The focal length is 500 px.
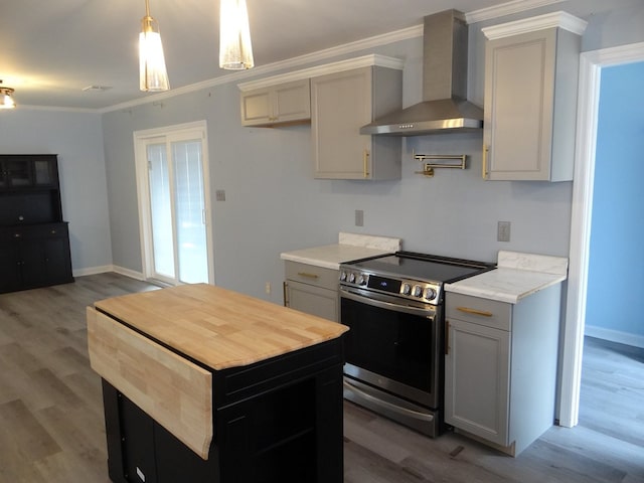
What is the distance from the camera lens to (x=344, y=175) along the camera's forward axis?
145 inches

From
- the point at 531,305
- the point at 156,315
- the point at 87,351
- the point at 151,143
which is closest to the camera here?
the point at 156,315

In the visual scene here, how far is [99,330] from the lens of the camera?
2301 mm

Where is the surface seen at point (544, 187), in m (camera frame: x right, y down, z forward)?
(1.32, -0.32, 2.99)

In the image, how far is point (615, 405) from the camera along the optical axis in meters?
3.31

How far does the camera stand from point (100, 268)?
778cm

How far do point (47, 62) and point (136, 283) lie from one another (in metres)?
3.49

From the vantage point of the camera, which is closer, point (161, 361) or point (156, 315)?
point (161, 361)

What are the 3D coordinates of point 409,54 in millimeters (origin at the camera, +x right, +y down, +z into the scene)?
(611, -1311, 3537)

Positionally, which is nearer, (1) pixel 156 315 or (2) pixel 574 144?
(1) pixel 156 315

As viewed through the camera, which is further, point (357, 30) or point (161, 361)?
point (357, 30)

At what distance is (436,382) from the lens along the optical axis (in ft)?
9.48

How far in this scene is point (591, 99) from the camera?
9.13 ft

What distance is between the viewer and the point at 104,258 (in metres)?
7.82

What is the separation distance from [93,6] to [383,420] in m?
3.04

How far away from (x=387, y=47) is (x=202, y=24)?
1.32m

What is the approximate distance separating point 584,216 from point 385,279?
1176 millimetres

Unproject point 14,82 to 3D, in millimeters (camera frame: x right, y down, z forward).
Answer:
(-3136, -1627, 5137)

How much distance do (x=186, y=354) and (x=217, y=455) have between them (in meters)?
0.35

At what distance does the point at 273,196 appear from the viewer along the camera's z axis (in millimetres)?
4863

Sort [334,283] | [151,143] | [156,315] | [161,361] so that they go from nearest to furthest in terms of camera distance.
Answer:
[161,361]
[156,315]
[334,283]
[151,143]

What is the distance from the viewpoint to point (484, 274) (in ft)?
9.86

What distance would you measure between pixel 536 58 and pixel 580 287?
131 cm
